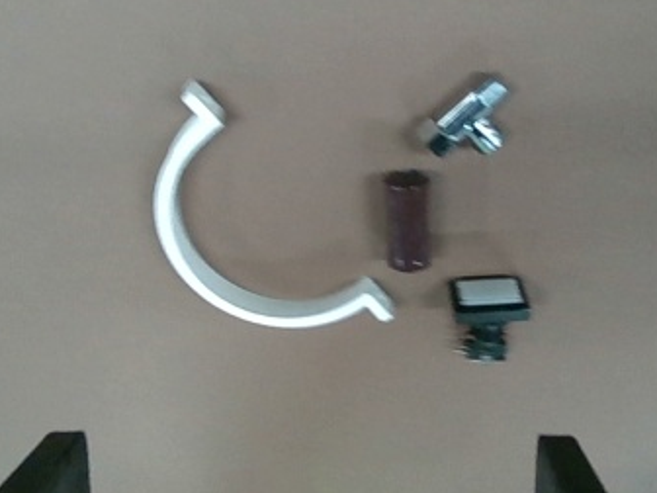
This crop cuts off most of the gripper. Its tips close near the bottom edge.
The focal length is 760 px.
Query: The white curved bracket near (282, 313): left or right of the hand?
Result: left
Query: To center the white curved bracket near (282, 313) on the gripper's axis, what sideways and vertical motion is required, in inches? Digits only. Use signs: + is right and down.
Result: -1.7, 2.1
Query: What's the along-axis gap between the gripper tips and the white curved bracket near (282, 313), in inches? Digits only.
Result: 13.7
